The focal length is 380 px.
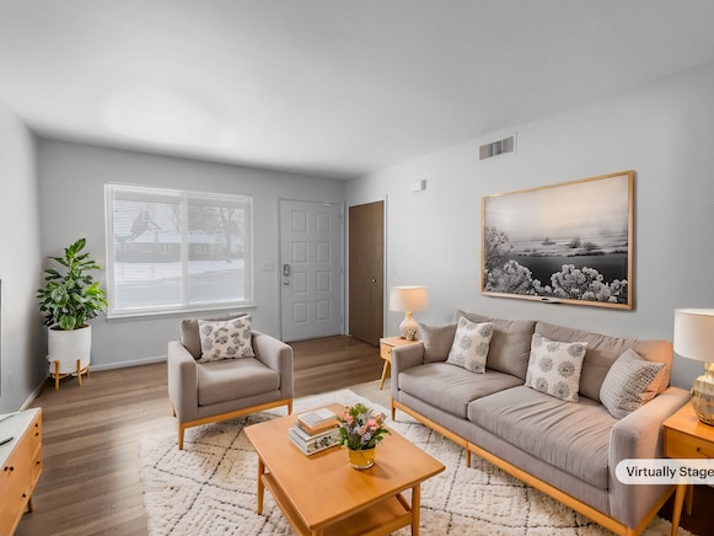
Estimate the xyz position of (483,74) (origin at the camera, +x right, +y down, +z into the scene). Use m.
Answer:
(0.85, -1.29, 2.47)

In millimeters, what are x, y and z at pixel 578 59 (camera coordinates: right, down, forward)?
(1353, -1273, 2244)

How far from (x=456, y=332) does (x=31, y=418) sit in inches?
114

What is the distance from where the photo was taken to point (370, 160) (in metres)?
4.77

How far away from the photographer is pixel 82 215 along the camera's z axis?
4.24m

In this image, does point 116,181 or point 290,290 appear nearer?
point 116,181

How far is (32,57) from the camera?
7.60 feet

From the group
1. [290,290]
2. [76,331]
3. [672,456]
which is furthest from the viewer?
[290,290]

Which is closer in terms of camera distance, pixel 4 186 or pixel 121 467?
pixel 121 467

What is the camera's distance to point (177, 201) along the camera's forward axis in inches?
190

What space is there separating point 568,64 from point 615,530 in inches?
100

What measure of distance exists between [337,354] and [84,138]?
3.76m

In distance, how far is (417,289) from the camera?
3.92 m

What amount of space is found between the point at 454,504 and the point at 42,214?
474 centimetres

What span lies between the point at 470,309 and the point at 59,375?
13.9 feet

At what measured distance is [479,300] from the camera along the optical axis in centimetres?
377

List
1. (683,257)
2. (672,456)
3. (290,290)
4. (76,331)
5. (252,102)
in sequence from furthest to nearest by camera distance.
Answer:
(290,290), (76,331), (252,102), (683,257), (672,456)

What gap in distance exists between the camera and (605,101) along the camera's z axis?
9.04 ft

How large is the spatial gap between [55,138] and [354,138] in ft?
10.3

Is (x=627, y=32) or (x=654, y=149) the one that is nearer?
(x=627, y=32)

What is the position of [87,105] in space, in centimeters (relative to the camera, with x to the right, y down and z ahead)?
(-216, -131, 304)

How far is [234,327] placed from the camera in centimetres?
334

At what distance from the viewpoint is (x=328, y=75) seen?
8.27ft
